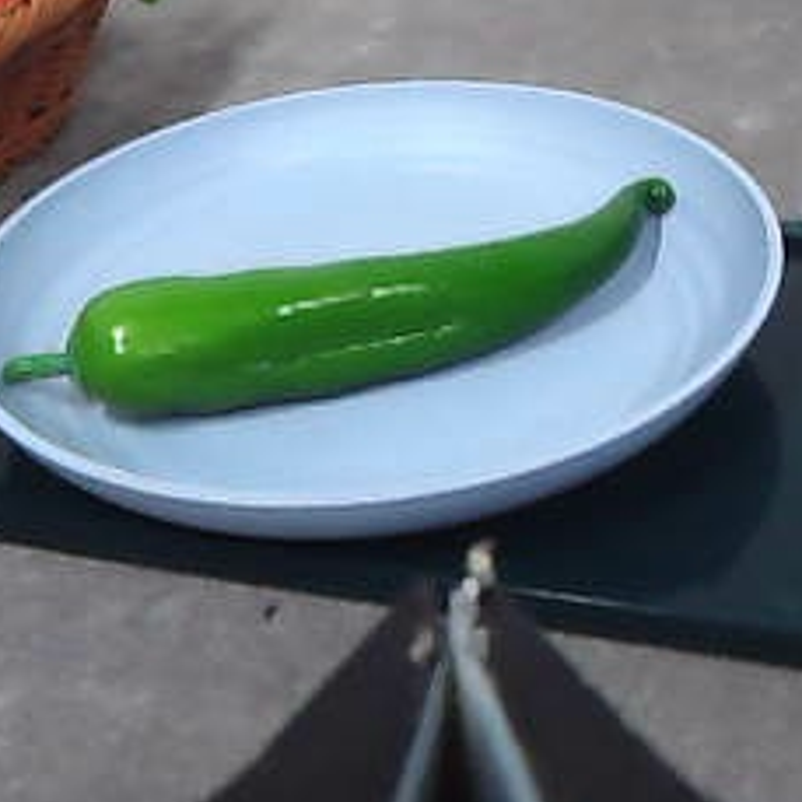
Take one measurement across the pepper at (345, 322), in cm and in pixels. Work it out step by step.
True span: about 2.8 cm
Endpoints: (334, 266), (358, 386)
Span in the image = sqrt((358 - 334)^2 + (386 - 266)^2) = 122 px
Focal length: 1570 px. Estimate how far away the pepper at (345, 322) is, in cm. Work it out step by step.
Distance from the camera = focal length * true span / span in the image = 1570 * 2.8 / 122 = 36.0 cm
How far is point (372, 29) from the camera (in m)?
0.589
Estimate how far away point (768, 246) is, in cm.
36.9
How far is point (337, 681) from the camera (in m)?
0.109
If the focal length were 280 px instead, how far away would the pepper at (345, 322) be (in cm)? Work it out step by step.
Distance from the camera = focal length * true span / span in the image = 280 * 2.8 / 122 = 6.4 cm
